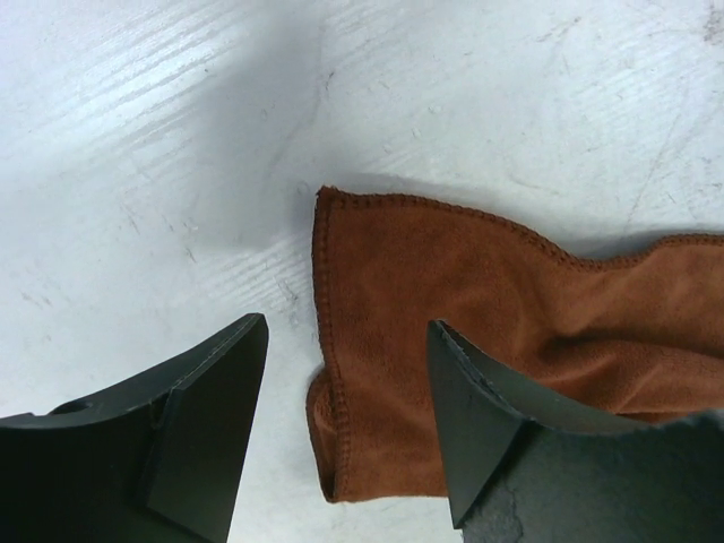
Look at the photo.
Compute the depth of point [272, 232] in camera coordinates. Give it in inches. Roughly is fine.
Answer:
7
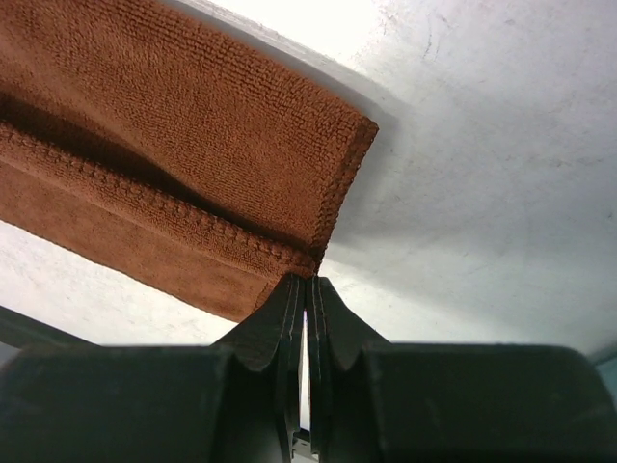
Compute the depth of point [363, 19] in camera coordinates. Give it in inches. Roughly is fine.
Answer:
4
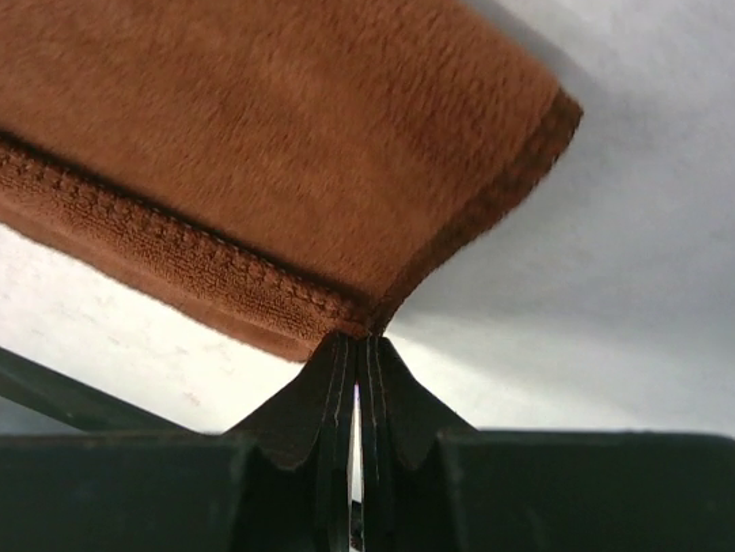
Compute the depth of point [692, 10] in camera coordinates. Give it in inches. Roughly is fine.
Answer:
3
